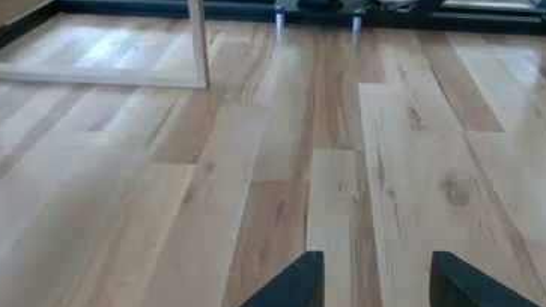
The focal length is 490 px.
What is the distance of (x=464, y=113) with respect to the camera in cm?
46.2

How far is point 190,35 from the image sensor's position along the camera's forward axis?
26.00 inches

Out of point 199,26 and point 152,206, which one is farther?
point 199,26

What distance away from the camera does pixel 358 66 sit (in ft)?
1.866

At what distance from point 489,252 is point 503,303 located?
9.60 inches

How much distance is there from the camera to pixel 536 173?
1.209 ft

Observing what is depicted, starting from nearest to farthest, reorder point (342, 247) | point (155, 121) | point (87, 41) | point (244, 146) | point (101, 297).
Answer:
point (101, 297) → point (342, 247) → point (244, 146) → point (155, 121) → point (87, 41)

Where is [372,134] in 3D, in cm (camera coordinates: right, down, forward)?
(8.9, -1.7, 42.8)

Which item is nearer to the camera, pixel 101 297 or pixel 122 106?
pixel 101 297

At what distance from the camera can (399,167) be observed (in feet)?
1.248

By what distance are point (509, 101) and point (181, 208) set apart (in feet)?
1.153

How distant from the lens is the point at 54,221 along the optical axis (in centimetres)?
33.5

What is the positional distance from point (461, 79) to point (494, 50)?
129 mm

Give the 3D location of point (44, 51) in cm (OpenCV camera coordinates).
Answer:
(-25.9, -11.5, 60.8)

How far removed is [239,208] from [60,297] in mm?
120

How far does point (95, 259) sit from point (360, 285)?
0.520 feet

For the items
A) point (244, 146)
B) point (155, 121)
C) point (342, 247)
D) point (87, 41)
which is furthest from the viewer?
point (87, 41)

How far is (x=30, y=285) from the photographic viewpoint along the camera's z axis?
0.287 m

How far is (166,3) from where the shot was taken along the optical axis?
0.727 m

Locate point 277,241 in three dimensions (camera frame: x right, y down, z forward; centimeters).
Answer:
(0.4, 5.6, 31.0)

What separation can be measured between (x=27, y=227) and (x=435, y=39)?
53.6cm

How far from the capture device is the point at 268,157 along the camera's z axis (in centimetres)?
39.8
